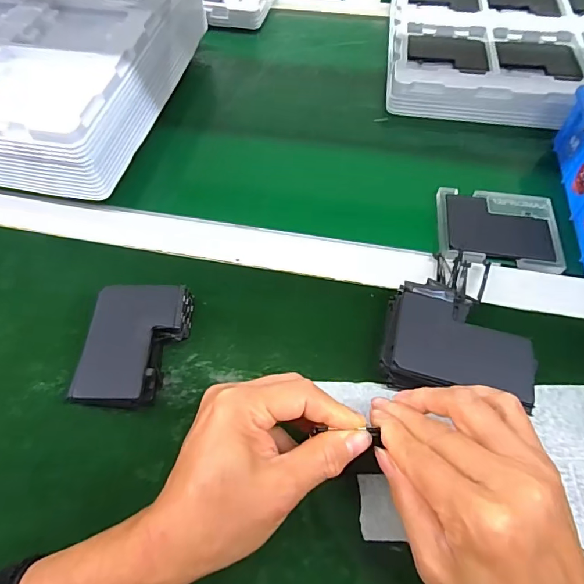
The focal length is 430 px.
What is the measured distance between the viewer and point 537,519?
0.193 metres

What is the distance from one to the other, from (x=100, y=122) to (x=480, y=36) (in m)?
0.447

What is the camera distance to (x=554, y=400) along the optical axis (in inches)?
12.92

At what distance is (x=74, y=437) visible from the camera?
11.89 inches

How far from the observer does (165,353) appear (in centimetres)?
33.5

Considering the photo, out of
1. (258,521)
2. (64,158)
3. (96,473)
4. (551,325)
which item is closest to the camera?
(258,521)

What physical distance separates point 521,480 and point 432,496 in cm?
3.9

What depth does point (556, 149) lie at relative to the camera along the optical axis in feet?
1.498

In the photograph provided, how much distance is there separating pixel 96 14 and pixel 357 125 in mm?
316

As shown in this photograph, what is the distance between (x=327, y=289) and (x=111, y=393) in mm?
185

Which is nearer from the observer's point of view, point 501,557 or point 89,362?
point 501,557

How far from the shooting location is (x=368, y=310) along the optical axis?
1.175 feet

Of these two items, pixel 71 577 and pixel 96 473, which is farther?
pixel 96 473

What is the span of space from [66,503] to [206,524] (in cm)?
13.0

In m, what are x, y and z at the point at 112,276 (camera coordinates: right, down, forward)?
(-0.157, -0.014, 0.370)

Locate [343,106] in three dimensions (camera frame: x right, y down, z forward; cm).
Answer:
(6.0, -22.1, 50.4)

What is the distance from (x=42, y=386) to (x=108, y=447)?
74 millimetres

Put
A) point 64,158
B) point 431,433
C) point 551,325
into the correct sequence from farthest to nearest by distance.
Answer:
1. point 551,325
2. point 64,158
3. point 431,433

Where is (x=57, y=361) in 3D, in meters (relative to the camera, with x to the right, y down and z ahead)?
(-0.181, 0.053, 0.330)

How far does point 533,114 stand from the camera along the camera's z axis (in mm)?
457

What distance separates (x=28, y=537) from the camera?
0.894 feet

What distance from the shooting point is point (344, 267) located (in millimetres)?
382

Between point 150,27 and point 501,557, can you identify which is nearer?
point 501,557
